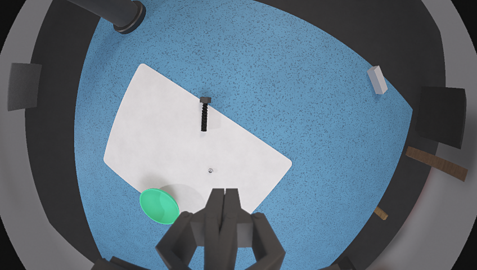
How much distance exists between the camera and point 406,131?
12.62 inches

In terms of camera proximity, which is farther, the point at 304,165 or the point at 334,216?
the point at 334,216

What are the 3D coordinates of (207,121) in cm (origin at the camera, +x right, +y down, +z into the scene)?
(-5.9, -2.7, 29.7)

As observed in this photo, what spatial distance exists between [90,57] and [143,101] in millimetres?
247

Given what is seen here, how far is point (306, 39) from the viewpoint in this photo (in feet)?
0.880

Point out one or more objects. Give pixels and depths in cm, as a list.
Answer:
- bolt (205, 112): 27.9 cm
- bowl (159, 206): 33.0 cm
- block (377, 80): 26.2 cm

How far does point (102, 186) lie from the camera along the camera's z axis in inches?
12.75

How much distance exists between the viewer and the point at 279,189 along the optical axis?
33.3 centimetres

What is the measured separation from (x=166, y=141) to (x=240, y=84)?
7.41 inches

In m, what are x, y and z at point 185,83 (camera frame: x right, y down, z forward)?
(-0.103, -0.101, 0.281)

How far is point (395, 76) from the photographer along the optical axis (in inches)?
43.62

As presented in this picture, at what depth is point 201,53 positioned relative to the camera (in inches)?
10.67

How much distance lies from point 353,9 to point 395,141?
1.666 metres

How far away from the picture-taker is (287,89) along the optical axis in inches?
11.41

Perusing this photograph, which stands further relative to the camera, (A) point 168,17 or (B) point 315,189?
(B) point 315,189

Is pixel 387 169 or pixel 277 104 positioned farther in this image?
pixel 387 169

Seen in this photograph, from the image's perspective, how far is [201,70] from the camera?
0.912 ft

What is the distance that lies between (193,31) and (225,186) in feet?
1.100
